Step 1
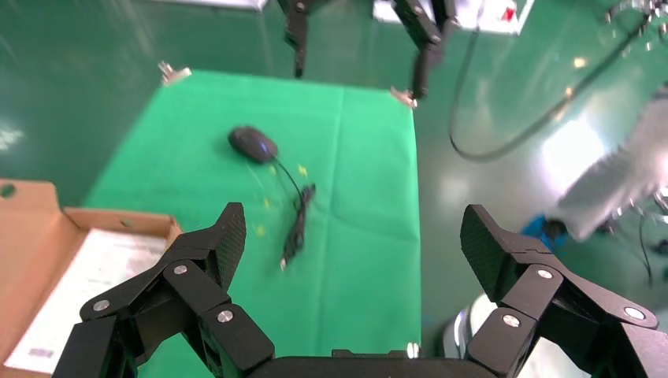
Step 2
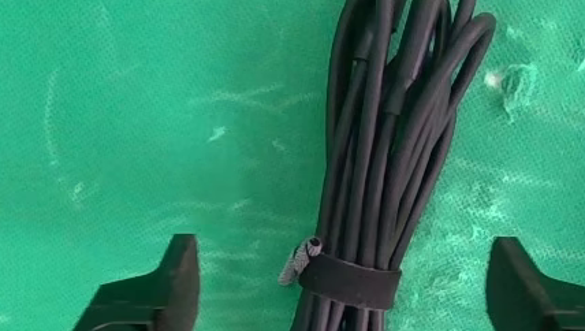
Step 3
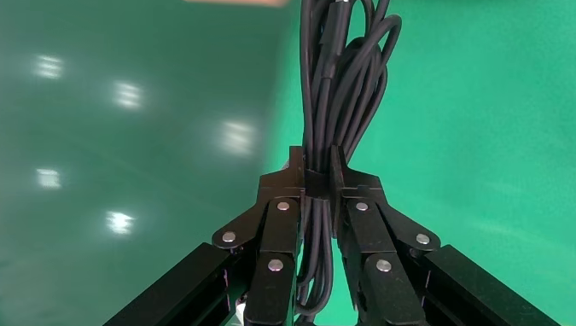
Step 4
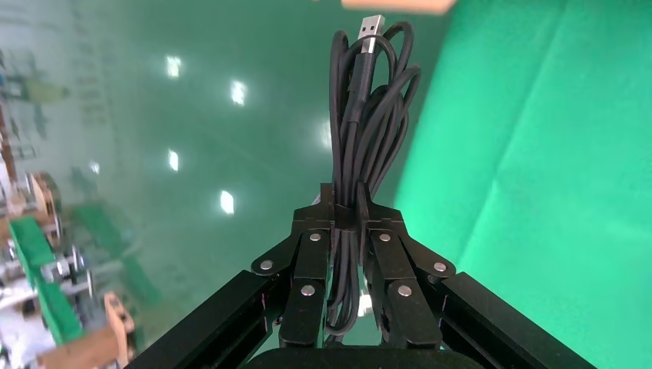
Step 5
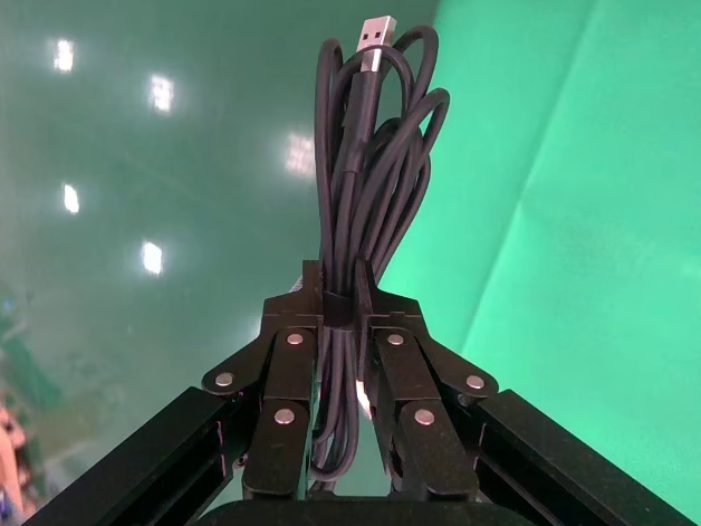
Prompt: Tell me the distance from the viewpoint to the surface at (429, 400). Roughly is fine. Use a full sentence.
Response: In this image, the depth of the surface at (429, 400) is roughly 0.10 m.

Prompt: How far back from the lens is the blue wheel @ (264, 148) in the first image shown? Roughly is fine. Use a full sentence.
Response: The estimated depth of the blue wheel @ (264, 148) in the first image shown from the camera is 0.64 m.

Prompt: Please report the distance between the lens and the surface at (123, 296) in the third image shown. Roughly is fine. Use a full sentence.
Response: The estimated depth of the surface at (123, 296) in the third image shown from the camera is 0.64 m.

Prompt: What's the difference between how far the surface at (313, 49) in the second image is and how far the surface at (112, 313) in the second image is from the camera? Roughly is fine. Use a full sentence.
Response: Compared with the surface at (112, 313) in the second image, the surface at (313, 49) in the second image is farther from the lens by 0.06 m.

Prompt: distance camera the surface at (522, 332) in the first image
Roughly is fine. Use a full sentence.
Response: The surface at (522, 332) in the first image appears at a camera distance of 0.08 m.

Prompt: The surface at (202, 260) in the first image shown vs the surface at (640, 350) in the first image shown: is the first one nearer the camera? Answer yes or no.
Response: no

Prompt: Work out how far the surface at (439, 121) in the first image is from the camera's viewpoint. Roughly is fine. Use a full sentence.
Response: The surface at (439, 121) in the first image has a depth from the camera of 1.77 m.

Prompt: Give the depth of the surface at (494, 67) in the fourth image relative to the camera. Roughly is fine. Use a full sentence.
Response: The surface at (494, 67) in the fourth image sits 0.38 m from the camera.

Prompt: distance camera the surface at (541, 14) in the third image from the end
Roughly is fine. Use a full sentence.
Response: The range from the camera to the surface at (541, 14) in the third image from the end is 0.29 m.

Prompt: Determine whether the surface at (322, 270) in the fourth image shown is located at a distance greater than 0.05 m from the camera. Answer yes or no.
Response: yes

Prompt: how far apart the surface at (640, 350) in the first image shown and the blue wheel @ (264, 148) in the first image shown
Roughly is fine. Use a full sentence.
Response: The real-world distance between the surface at (640, 350) in the first image shown and the blue wheel @ (264, 148) in the first image shown is approximately 0.61 m.

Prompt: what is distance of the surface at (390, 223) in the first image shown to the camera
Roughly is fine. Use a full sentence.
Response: From the lens, the surface at (390, 223) in the first image shown is about 0.59 m away.

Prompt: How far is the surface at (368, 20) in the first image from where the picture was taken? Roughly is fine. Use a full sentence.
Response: Relative to the camera, the surface at (368, 20) in the first image sits at a depth of 2.30 m.

